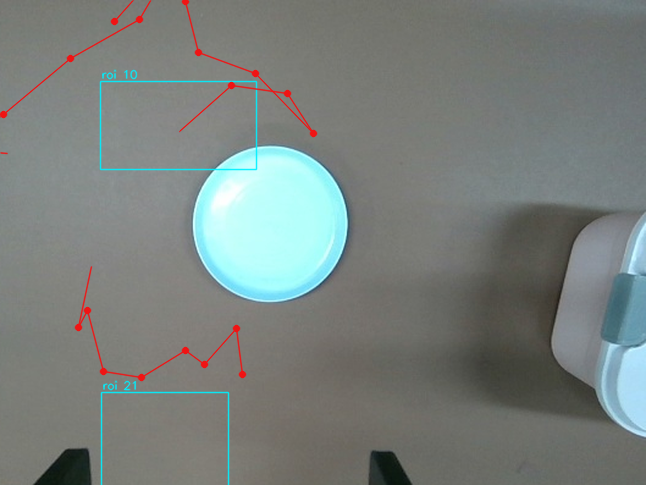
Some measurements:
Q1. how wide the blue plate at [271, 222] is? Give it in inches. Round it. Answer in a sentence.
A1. That'd be about 7 in.

